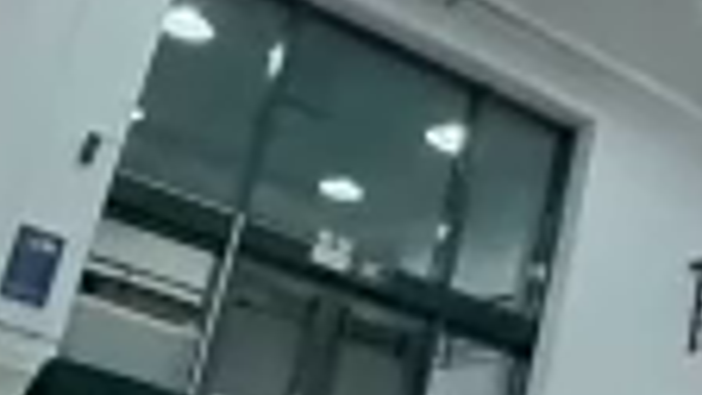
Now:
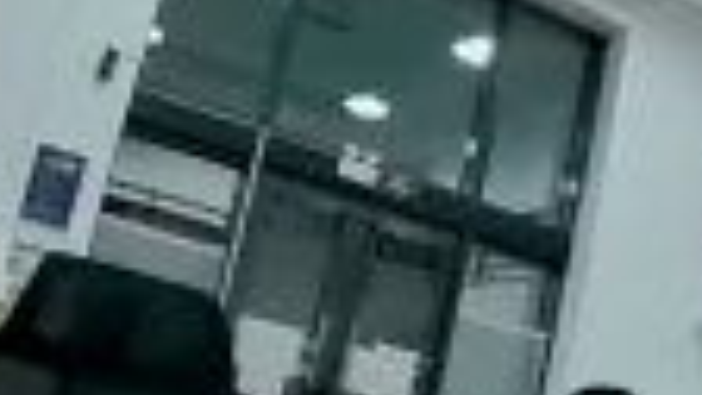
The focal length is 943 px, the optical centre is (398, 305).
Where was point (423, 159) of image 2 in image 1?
[394, 245]
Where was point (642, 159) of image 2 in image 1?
[608, 248]
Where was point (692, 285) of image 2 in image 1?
[656, 372]
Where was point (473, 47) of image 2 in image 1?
[445, 135]
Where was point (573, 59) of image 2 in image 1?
[542, 149]
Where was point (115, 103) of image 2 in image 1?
[96, 185]
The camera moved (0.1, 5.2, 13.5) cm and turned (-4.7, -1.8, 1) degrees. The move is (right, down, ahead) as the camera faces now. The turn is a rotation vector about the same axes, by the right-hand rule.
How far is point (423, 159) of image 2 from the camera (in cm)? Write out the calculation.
In image 1: (394, 245)
Lens distortion: small
With the camera's turn undone = (394, 245) rotated by (4.7, 1.8, -1) degrees = (422, 167)
Shift in y = 167 − 159 = 8 px, too small to triangulate
Depth by eye ≈ 661.1 cm
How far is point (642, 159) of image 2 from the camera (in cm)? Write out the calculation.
In image 1: (608, 248)
Lens distortion: small
With the camera's turn undone = (608, 248) rotated by (4.7, 1.8, -1) degrees = (640, 165)
Shift in y = 165 − 159 = 6 px, too small to triangulate
Depth by eye ≈ 690.6 cm
